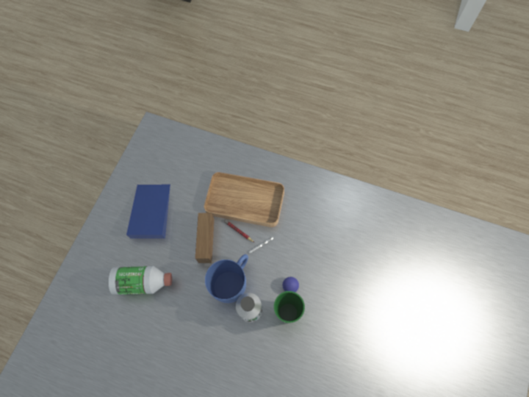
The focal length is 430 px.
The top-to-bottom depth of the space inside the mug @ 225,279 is 9.3 cm.
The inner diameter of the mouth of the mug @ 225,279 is 8.7 cm.
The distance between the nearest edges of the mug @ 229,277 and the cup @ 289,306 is 7.6 cm.
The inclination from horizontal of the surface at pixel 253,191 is 0°.
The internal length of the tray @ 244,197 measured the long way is 18.7 cm.
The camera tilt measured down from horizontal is 68°.
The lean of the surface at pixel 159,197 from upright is 78°.
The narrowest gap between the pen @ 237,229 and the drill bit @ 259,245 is 1.0 cm.
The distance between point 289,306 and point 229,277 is 15.9 cm.
